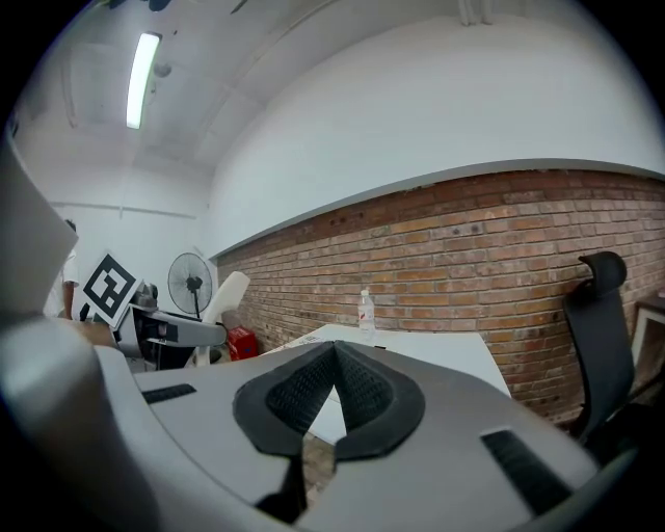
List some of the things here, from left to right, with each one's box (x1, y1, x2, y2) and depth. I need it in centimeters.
1. white chair: [195, 271, 250, 367]; 19.7 cm
2. red box: [228, 326, 258, 361]; 128.1 cm
3. clear plastic bottle: [357, 289, 376, 343]; 65.4 cm

